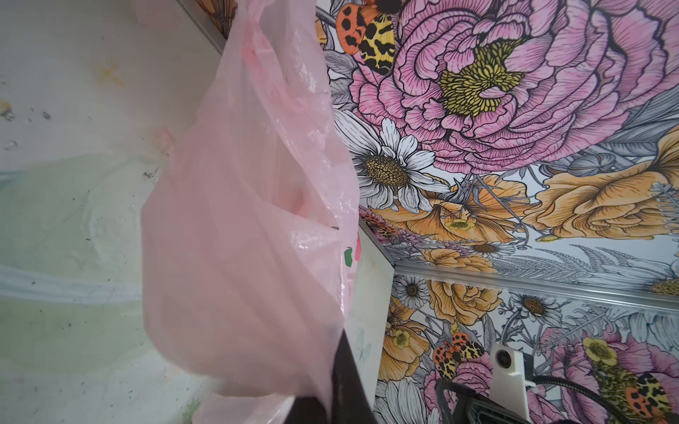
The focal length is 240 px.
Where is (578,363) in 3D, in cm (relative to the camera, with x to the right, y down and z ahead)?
(66.1, 39.8, 63.8)

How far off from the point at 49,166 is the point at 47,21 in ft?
0.377

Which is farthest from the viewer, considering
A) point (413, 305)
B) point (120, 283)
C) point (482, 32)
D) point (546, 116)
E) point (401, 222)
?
point (413, 305)

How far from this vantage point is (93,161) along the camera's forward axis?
0.223 metres

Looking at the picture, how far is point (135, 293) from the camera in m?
0.248

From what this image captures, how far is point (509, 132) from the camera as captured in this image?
0.351 metres

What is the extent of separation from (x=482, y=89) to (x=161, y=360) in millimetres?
493

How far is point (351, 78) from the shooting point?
349 millimetres

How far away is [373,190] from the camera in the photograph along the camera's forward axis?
0.581 metres

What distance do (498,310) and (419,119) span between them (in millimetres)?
720

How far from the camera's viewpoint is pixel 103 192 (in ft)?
0.749

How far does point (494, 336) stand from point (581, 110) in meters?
0.695

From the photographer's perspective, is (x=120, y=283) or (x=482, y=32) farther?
(x=482, y=32)

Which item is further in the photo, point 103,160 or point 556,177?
point 556,177

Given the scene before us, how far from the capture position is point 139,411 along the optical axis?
25.0 centimetres

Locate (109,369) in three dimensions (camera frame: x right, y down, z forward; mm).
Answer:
(-213, 150, 230)

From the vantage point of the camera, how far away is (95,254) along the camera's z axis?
22.3cm
